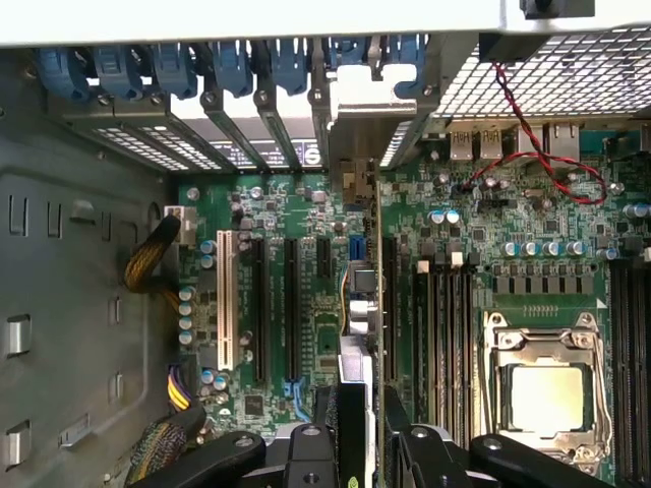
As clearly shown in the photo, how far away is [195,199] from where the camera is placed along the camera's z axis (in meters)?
0.262

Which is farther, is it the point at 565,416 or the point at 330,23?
the point at 565,416

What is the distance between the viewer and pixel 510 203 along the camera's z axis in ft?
0.830

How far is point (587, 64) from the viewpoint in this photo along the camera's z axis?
0.157 m

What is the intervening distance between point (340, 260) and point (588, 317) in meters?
0.161

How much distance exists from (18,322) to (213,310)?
0.414 feet

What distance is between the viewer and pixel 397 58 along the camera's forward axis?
134 mm

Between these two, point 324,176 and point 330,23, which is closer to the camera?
point 330,23

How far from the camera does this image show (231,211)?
0.262 meters

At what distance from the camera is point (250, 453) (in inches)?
3.72

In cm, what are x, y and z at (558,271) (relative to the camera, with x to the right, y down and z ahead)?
(14.8, 1.5, 25.1)

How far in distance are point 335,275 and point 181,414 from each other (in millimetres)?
118

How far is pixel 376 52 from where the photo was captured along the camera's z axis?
14.2 centimetres

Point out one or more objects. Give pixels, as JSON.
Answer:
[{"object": "gpu", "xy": [359, 304]}]

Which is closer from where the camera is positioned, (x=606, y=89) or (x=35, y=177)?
(x=35, y=177)

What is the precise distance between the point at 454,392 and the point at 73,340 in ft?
0.692

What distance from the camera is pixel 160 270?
245 millimetres

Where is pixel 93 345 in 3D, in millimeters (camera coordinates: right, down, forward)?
(-107, 45, 184)
